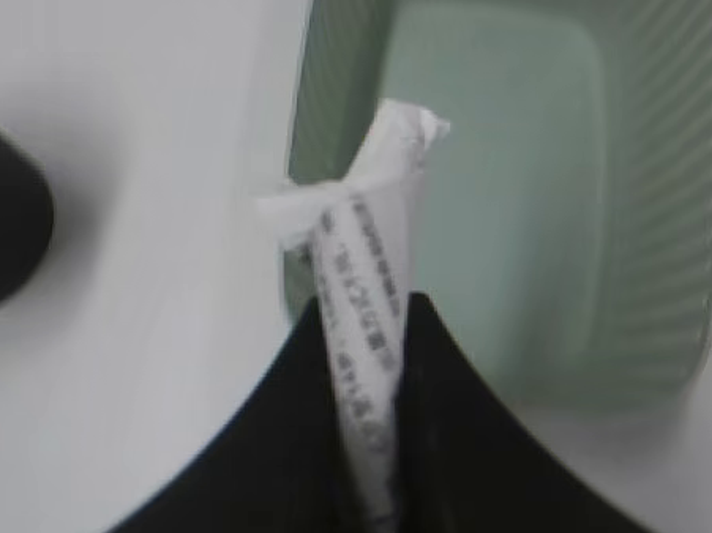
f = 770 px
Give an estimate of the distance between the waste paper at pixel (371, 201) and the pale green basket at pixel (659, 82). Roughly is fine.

I'd say 271 mm.

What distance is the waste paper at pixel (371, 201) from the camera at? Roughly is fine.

101 mm.

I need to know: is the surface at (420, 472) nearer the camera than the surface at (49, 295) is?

yes

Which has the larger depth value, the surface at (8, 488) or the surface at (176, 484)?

That would be the surface at (8, 488).

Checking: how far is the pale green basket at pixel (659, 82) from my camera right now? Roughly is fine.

328 mm.

